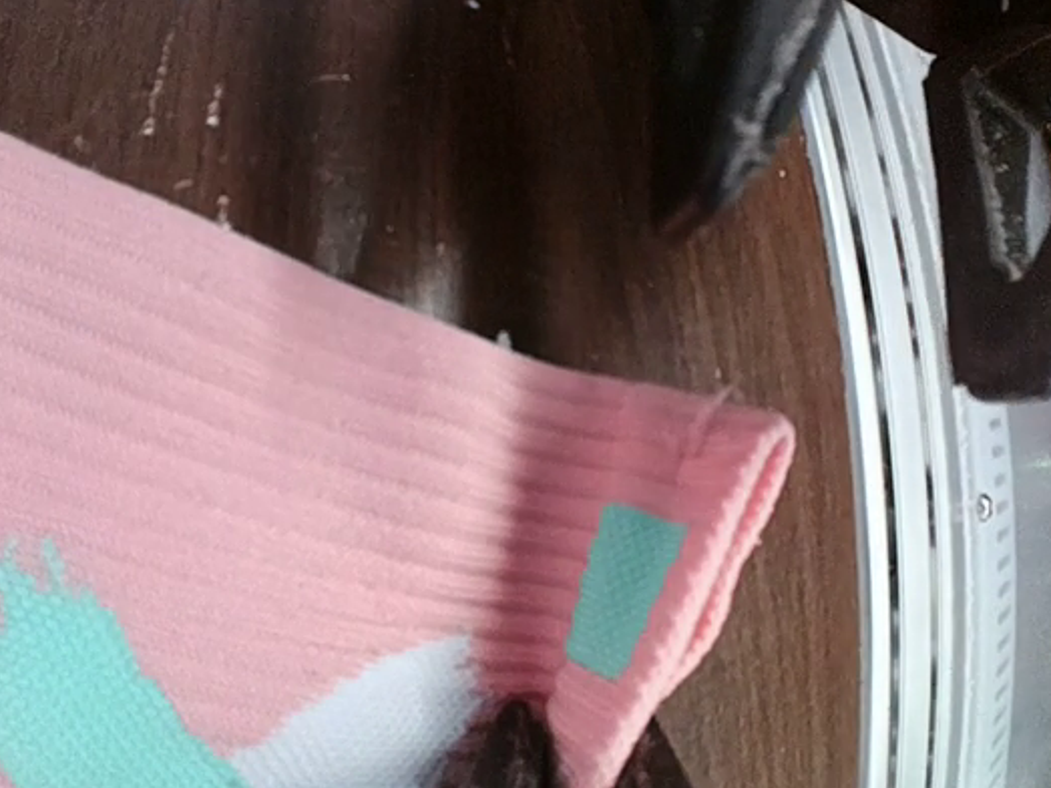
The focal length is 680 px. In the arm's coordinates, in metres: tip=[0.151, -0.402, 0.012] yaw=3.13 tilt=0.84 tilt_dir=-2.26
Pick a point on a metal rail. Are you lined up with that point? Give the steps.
Metal rail: at (913, 483)
Going straight down, the gripper lands at: (565, 728)
Gap right in the image ≈ 0.133 m
Gap up in the image ≈ 0.041 m
Image right, in the arm's axes = (cos(yaw), sin(yaw)) = (cos(3.13), sin(3.13)) = (-1.000, 0.012)
Image up, in the arm's axes = (-sin(yaw), cos(yaw)) = (-0.012, -1.000)
Move = gap right × image right + gap up × image up = 0.133 × (-1.000, 0.012) + 0.041 × (-0.012, -1.000) = (-0.133, -0.039) m
Target = tip + move = (0.151, -0.402) + (-0.133, -0.039) = (0.018, -0.441) m
Length of the move = √((-0.133)² + (-0.039)²) = 0.139 m
Lined up (within 0.02 m)? 0.139 ≥ 0.02, so no
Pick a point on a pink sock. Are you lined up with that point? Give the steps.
Pink sock: at (310, 521)
Going straight down, the gripper lands at: (565, 728)
Gap right in the image ≈ -0.039 m
Gap up in the image ≈ 0.032 m
Image right, in the arm's axes = (cos(yaw), sin(yaw)) = (cos(3.13), sin(3.13)) = (-1.000, 0.012)
Image up, in the arm's axes = (-sin(yaw), cos(yaw)) = (-0.012, -1.000)
Move = gap right × image right + gap up × image up = -0.039 × (-1.000, 0.012) + 0.032 × (-0.012, -1.000) = (0.039, -0.032) m
Target = tip + move = (0.151, -0.402) + (0.039, -0.032) = (0.190, -0.434) m
Length of the move = √(0.039² + (-0.032)²) = 0.050 m
Lined up (within 0.02 m)? 0.050 ≥ 0.02, so no
